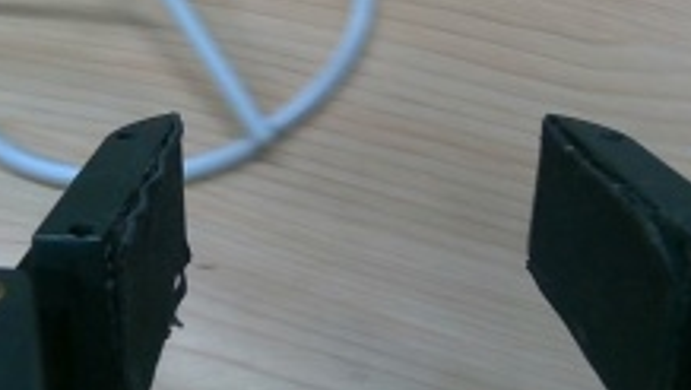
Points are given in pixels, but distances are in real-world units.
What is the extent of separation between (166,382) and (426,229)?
6.8cm

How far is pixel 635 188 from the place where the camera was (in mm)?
82

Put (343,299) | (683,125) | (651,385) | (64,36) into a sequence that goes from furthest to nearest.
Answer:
(64,36), (683,125), (343,299), (651,385)

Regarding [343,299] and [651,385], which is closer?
[651,385]

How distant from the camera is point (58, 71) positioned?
0.198 m

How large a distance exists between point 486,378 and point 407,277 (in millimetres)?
27

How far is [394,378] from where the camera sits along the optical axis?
0.151 metres

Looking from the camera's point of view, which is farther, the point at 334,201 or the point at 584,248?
the point at 334,201

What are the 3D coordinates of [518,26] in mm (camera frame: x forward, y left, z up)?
(202, -51, 50)

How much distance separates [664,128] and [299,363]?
111 millimetres

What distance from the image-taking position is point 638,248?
0.261ft

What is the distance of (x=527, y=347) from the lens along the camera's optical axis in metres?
0.154

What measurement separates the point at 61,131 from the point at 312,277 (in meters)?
0.083

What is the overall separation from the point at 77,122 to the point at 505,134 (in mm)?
117

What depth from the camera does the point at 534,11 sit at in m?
0.205

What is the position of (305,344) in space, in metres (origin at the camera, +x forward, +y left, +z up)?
(0.155, 0.009, -0.032)

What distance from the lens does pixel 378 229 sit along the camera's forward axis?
16.9cm

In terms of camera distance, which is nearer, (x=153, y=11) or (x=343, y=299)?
(x=343, y=299)

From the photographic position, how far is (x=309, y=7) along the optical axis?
0.208 m

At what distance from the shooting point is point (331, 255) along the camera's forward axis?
166 mm

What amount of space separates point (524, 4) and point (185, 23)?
0.101 m

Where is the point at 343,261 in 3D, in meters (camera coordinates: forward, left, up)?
(0.165, 0.001, -0.015)

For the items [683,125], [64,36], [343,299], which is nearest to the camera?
[343,299]
